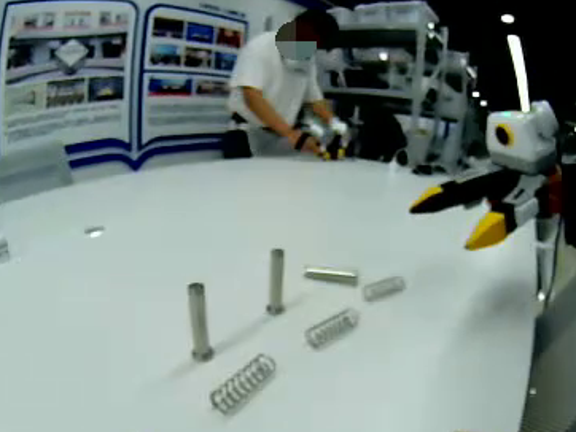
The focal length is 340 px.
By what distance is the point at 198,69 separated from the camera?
8.046 feet

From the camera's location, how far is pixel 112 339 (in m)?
0.24

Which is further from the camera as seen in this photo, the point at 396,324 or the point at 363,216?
the point at 363,216

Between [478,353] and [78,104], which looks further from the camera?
[78,104]

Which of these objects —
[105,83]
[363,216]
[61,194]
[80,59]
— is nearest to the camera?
[363,216]

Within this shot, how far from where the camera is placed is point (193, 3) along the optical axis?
2217mm

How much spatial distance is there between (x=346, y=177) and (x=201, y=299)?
0.95 meters

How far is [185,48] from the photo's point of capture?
2309mm

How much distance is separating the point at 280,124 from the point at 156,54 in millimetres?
1414

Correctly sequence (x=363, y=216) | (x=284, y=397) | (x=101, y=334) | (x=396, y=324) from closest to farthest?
1. (x=284, y=397)
2. (x=101, y=334)
3. (x=396, y=324)
4. (x=363, y=216)

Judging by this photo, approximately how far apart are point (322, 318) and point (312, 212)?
36.4 centimetres

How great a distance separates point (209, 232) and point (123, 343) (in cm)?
27.3

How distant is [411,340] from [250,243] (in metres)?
0.26

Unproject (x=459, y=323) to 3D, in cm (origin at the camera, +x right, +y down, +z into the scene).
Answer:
(17.1, 10.1, 29.2)

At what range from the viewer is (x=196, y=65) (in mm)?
2433

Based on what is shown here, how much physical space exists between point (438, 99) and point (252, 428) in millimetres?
2729

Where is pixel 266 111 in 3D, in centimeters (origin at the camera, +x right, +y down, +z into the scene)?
(-9.3, -45.8, 142.5)

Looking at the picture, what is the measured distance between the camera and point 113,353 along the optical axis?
222 mm

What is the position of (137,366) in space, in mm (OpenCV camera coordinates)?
(-112, 105, 211)

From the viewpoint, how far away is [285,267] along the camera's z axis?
15.44 inches

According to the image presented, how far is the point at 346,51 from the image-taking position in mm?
3273

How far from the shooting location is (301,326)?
0.910 feet

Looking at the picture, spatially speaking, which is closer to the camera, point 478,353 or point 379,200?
point 478,353
